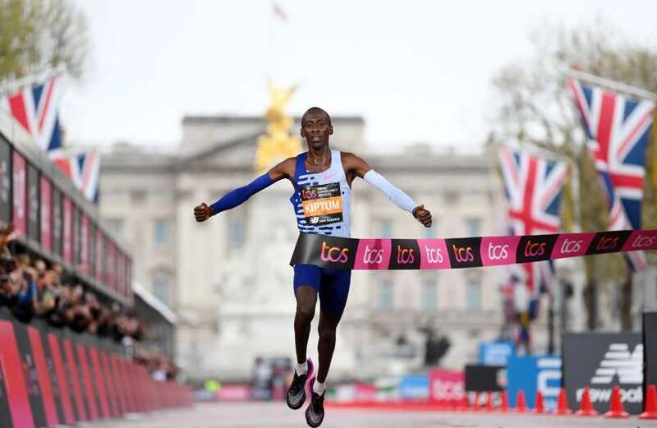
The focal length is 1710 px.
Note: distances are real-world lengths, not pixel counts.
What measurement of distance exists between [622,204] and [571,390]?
10.8 m

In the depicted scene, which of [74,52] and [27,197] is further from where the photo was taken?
[74,52]

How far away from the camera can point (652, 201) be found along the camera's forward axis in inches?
2073

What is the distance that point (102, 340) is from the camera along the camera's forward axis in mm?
32094

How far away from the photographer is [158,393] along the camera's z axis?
141 ft

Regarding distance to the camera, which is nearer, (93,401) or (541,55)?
(93,401)

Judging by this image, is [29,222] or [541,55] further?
[541,55]

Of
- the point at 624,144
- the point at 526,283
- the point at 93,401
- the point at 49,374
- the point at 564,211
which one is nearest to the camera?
the point at 49,374

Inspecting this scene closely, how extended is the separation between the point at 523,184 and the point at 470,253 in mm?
33135

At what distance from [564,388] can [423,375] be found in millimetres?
51843

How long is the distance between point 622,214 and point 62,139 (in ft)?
49.5

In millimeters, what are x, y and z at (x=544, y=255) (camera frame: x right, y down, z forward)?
(1759, 340, 13875)

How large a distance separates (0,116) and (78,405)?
14.7ft

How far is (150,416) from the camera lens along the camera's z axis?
104 ft

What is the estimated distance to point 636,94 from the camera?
3478 cm

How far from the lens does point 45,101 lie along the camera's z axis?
38.8 m

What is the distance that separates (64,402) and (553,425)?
7.70 meters

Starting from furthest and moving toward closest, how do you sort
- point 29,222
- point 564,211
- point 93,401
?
point 564,211
point 29,222
point 93,401

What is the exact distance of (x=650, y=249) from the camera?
46.8ft

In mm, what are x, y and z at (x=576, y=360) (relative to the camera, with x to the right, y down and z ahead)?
(3620, 2130, 24875)

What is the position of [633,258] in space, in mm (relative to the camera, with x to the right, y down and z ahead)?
(6239, 907, 34906)

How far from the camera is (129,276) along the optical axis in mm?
57094

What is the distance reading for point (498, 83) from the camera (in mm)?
67938
